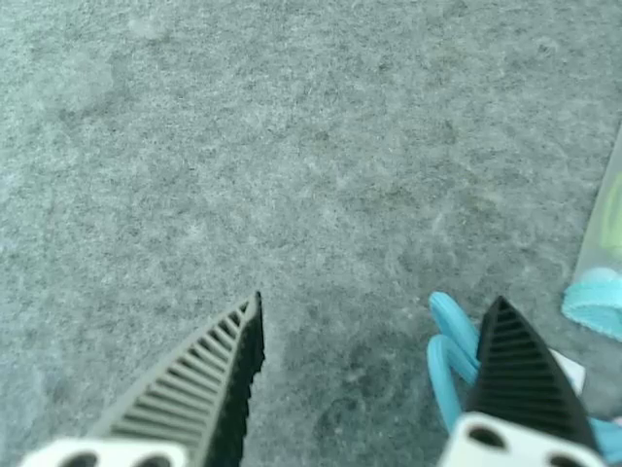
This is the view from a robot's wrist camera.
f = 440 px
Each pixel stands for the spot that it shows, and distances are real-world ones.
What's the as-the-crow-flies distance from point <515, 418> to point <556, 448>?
1.3 centimetres
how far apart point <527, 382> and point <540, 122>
13.8 centimetres
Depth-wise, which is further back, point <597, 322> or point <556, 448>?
point <597, 322>
